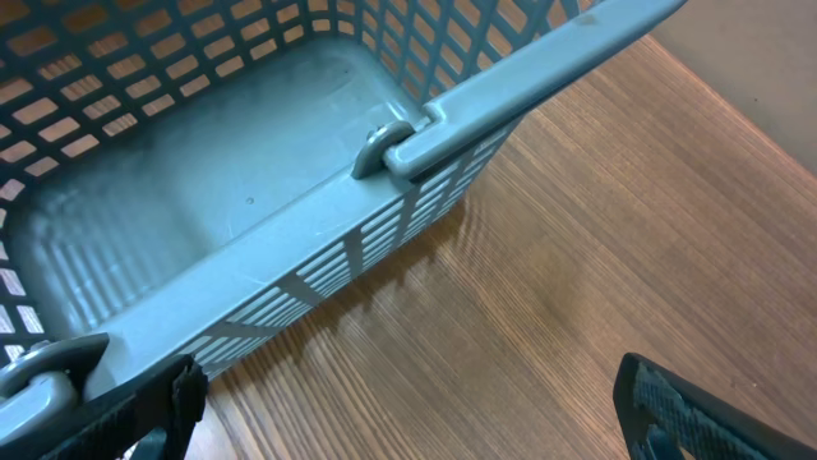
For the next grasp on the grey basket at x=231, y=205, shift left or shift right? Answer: left
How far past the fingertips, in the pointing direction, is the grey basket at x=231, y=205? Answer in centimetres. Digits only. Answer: 27.4
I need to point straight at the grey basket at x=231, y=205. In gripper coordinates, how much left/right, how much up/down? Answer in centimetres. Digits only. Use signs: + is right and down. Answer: [-16.0, 7.1]
